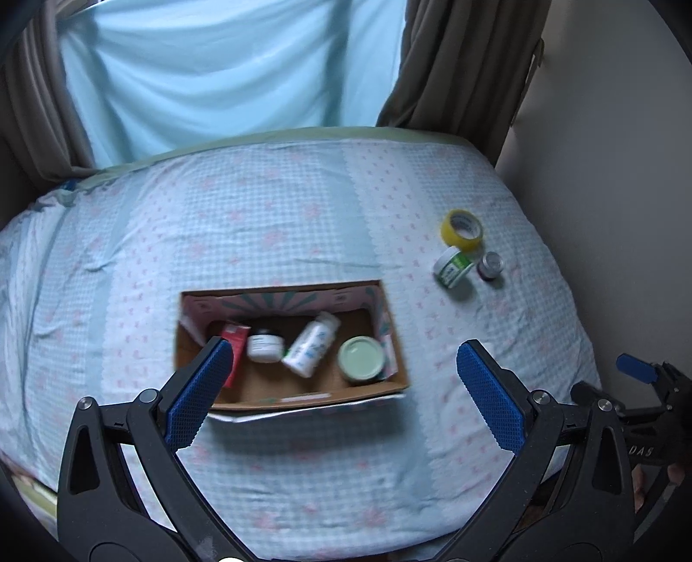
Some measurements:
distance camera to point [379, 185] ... 61.9 centimetres
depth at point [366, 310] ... 45.3 centimetres
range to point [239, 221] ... 52.8 centimetres
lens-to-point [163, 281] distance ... 43.9 centimetres
